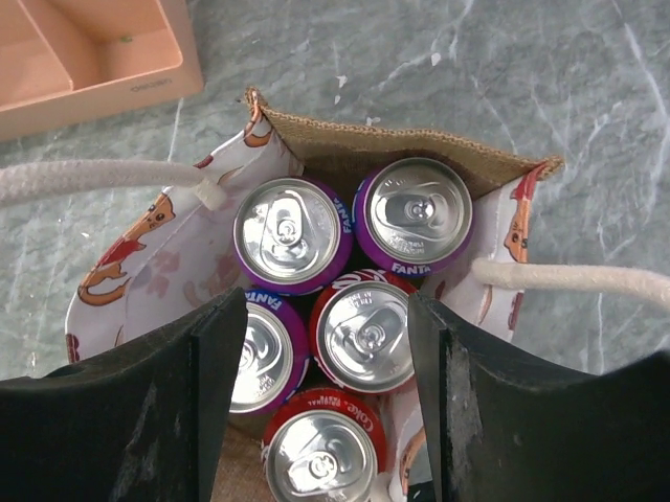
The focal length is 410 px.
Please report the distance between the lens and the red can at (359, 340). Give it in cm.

around 20.1 cm

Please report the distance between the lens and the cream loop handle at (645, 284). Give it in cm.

around 13.2 cm

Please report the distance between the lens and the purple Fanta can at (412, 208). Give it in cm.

around 20.5 cm

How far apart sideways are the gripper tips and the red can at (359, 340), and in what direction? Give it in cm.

1.1 cm right

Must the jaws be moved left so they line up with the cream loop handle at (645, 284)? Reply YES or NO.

NO

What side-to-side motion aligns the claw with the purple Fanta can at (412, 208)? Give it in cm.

3.8 cm right

